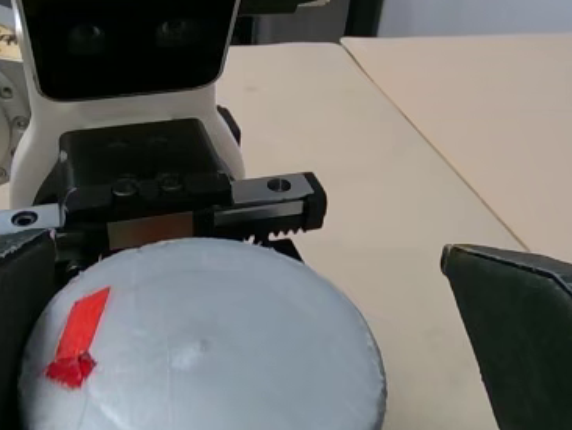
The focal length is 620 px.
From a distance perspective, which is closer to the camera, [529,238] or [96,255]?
[96,255]

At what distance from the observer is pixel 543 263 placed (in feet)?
0.286

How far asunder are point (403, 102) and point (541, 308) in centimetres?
50.9

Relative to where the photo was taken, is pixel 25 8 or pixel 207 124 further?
pixel 207 124

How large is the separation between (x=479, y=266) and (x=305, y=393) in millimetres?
36

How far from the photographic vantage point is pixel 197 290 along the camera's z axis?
0.284ft

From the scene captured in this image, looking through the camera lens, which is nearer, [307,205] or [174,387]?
[174,387]

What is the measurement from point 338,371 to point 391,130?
462 millimetres

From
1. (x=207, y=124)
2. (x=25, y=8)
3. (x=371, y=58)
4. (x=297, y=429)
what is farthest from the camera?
(x=371, y=58)

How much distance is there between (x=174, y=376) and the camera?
0.075m

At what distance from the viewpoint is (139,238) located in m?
0.129

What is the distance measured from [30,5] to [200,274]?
0.193ft

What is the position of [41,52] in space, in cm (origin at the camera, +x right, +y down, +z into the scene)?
(-4.8, -3.2, 11.6)

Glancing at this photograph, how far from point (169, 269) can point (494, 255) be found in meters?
0.048

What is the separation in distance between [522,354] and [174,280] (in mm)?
47

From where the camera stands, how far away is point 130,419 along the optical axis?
7.0 cm

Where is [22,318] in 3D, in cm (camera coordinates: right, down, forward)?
(-3.4, 1.3, 7.6)

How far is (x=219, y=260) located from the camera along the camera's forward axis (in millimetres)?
92

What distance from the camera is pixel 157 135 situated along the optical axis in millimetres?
143

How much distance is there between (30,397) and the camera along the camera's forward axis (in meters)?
0.070

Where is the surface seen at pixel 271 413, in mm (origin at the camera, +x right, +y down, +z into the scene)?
(-2, 23, 73)

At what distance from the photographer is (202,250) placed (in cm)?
9.3

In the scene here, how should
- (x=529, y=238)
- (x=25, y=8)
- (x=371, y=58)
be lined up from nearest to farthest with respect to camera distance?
(x=25, y=8)
(x=529, y=238)
(x=371, y=58)
